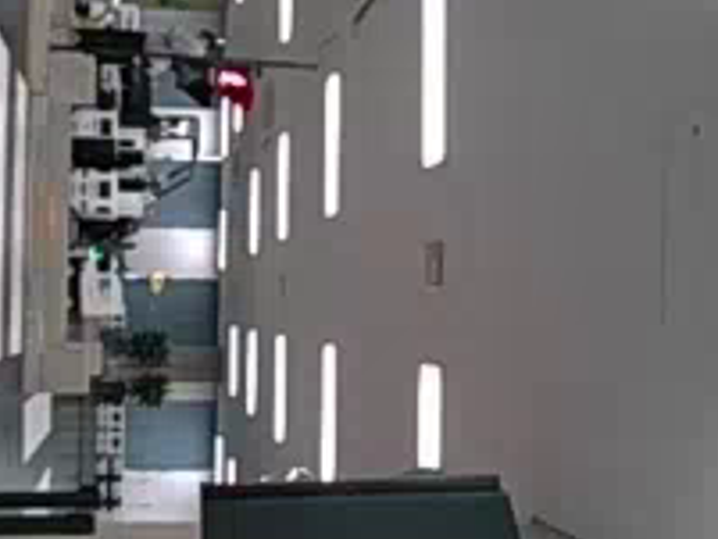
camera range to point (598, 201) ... 310.2 centimetres
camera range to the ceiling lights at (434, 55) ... 462.6 centimetres
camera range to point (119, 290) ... 812.1 centimetres
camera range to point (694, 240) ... 261.6 centimetres
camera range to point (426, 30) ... 475.7 centimetres
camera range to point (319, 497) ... 172.9 centimetres
